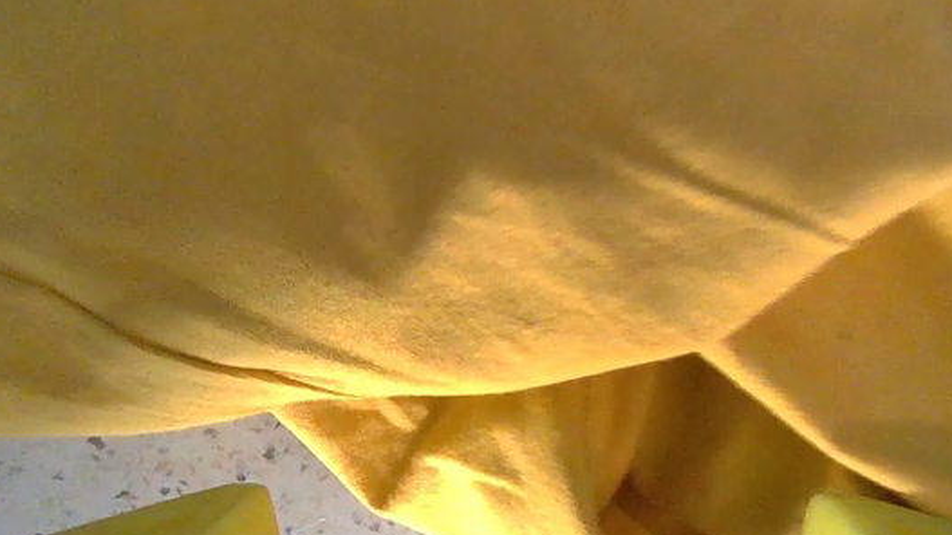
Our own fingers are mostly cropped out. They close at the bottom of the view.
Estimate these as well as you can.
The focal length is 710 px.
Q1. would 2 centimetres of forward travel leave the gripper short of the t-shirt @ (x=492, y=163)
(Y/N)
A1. Y

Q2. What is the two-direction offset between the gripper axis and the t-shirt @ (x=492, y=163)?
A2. left: 0.7 centimetres, up: 4.0 centimetres

